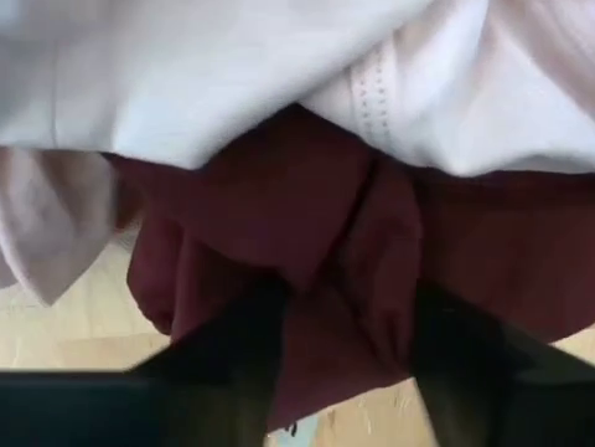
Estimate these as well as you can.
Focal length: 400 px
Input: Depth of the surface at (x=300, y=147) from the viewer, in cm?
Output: 9.1 cm
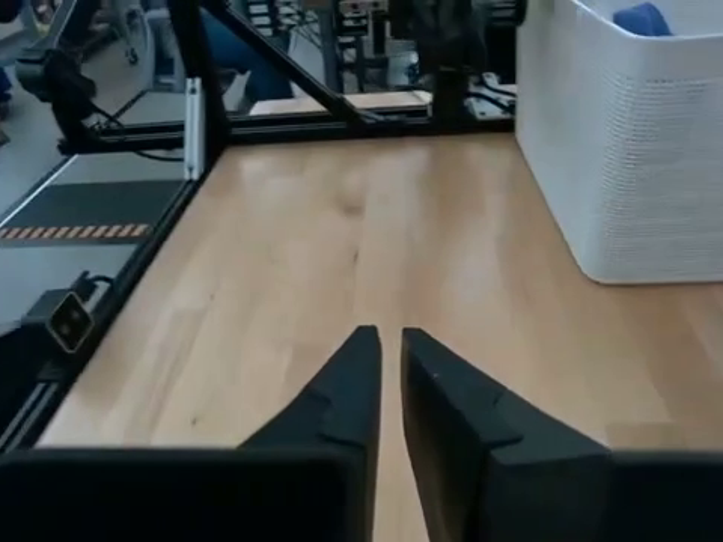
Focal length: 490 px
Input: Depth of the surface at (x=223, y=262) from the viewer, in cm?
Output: 53.4 cm
